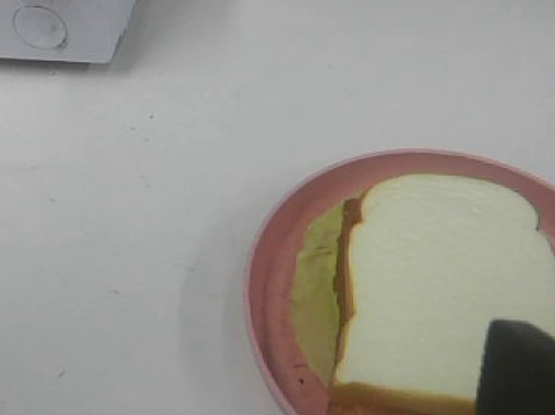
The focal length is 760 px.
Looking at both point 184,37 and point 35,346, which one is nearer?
point 35,346

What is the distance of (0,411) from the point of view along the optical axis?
0.377 meters

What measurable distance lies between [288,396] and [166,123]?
215 mm

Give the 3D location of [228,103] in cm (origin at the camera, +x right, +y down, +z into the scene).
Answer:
(-3.5, -7.3, 52.7)

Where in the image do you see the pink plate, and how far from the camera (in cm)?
(275,285), 41.6 cm

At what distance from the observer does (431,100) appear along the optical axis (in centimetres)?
53.8

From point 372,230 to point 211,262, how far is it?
0.100 meters

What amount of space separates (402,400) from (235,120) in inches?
9.47

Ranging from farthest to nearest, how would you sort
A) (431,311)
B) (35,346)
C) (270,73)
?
(270,73) → (35,346) → (431,311)

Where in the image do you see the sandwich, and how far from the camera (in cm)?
(434, 291), 37.4 cm

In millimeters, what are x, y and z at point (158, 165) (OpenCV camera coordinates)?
(-77, -27, 487)

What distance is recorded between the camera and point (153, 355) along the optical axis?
400 millimetres

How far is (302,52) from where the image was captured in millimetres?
567

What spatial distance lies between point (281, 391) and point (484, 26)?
365 millimetres

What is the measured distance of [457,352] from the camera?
353 mm

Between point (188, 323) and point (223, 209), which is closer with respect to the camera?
point (188, 323)

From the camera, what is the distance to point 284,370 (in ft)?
1.291

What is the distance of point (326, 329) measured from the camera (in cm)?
38.7

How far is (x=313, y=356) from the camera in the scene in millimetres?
381
